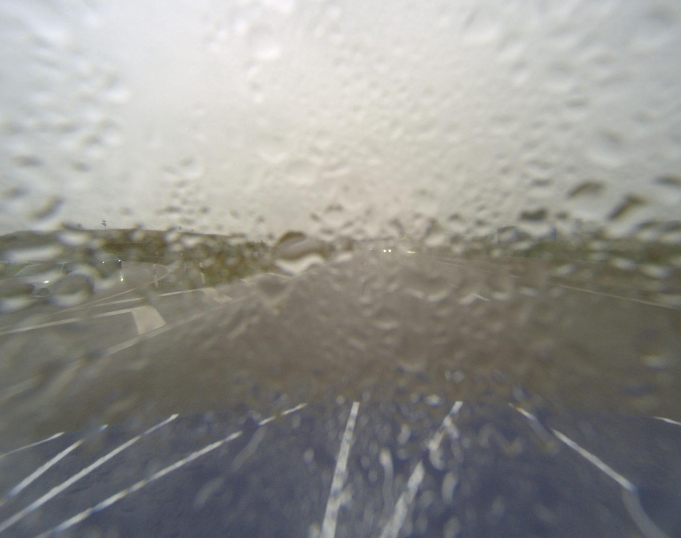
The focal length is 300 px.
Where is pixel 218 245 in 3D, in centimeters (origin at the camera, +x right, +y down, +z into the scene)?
(-2208, -442, 5664)

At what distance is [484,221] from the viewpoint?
3349mm

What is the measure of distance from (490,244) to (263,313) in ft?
65.8

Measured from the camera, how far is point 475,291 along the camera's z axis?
10.7 meters

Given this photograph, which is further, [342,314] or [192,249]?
[192,249]

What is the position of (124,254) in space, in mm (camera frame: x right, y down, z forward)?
(-35465, -2607, 52103)

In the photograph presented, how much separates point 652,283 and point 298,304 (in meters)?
10.2

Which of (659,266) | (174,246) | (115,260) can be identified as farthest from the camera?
(174,246)

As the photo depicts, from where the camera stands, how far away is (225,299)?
35.5ft

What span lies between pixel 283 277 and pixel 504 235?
119 feet

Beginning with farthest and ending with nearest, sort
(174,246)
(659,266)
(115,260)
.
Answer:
(174,246), (115,260), (659,266)

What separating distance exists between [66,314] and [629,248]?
735 inches

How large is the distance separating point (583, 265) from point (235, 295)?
13.3 meters

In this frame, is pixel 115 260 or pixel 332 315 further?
pixel 115 260

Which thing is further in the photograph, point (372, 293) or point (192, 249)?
point (192, 249)

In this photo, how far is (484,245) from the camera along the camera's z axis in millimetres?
22951

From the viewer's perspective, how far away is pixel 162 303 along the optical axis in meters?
10.5

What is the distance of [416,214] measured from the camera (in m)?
3.51

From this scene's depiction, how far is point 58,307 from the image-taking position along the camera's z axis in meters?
11.6

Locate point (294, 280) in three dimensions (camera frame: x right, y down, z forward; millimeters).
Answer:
(-2386, 569, 16275)

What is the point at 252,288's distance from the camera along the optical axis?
13.3 metres

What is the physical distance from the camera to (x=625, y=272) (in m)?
9.12

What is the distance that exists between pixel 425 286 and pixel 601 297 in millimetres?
5739
